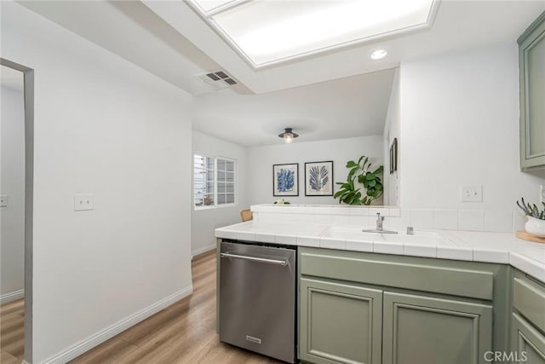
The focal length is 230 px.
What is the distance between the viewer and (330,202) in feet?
17.9

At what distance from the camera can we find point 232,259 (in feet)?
5.63

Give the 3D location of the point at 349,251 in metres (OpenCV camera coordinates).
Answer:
(0.47, 0.42, 1.41)

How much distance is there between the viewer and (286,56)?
73.1 inches

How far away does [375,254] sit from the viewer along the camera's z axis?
136 centimetres

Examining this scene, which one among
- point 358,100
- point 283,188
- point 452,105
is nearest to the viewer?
point 452,105

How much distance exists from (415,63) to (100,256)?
2910 millimetres

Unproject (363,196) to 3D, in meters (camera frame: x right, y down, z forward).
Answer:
(2.06, 0.33, 5.33)

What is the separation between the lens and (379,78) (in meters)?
2.44

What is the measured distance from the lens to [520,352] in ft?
3.45

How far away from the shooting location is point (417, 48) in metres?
1.68

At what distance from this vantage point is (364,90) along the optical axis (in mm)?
2738

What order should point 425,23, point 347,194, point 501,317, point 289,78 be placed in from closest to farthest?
1. point 501,317
2. point 425,23
3. point 289,78
4. point 347,194

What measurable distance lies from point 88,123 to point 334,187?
180 inches

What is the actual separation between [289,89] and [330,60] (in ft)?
2.63

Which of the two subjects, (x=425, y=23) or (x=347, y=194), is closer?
(x=425, y=23)

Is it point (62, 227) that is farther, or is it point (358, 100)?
point (358, 100)

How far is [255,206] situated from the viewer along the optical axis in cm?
234

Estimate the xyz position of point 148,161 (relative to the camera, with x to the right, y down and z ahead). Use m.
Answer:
(-1.20, -0.20, 2.27)

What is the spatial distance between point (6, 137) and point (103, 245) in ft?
6.34

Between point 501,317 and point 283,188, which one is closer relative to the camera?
point 501,317

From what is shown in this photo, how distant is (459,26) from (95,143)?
2.67 meters

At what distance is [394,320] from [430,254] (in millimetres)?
422
